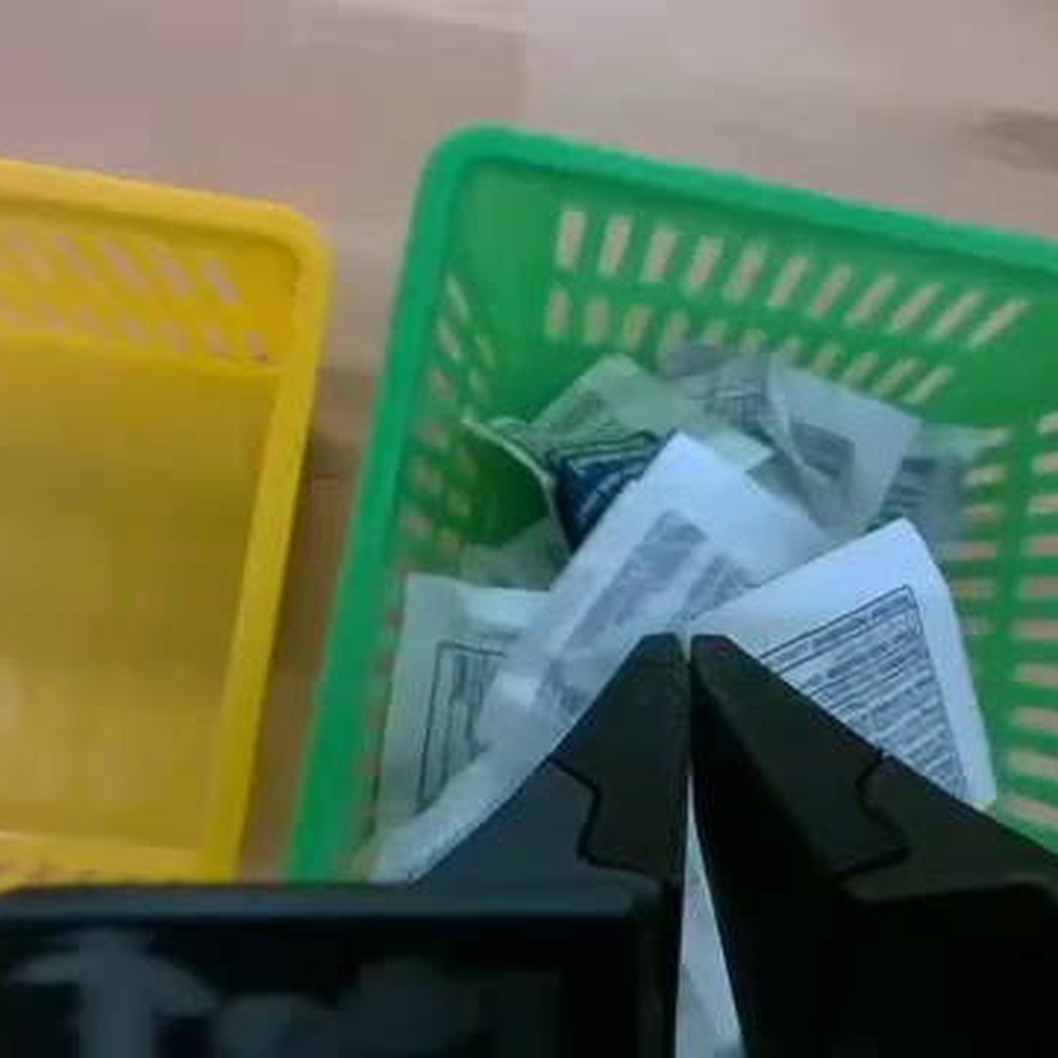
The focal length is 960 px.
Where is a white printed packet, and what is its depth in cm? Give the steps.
Location: (465, 618)
Opposite edges: (442, 790), (476, 587)
Size in the image = √((476 − 442)² + (790 − 587)²) = 206 px
Physical size ≈ 3.0 cm
Depth = focal length × physical size ÷ size in the image = 960 × 3.0 ÷ 206 = 14.0 cm
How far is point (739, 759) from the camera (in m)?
0.082
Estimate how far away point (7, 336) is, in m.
0.175
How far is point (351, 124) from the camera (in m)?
0.192
